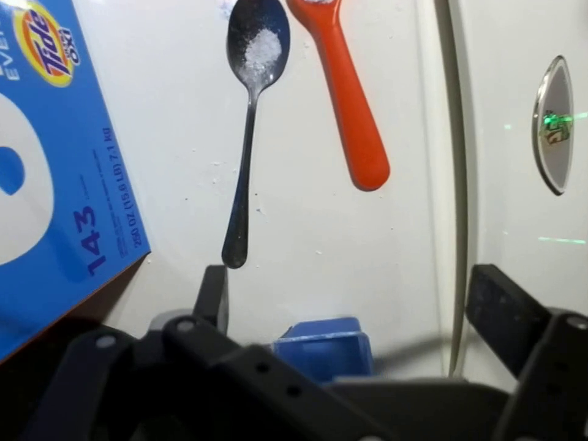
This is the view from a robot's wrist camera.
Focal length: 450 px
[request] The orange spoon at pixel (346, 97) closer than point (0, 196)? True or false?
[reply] False.
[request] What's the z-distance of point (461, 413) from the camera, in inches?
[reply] 3.5 inches.
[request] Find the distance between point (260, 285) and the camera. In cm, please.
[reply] 32.3 centimeters.
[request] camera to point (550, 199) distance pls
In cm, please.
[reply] 32.7 centimeters.
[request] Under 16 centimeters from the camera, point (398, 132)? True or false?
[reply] False.
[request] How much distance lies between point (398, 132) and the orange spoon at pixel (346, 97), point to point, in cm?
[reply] 4.0 centimeters.
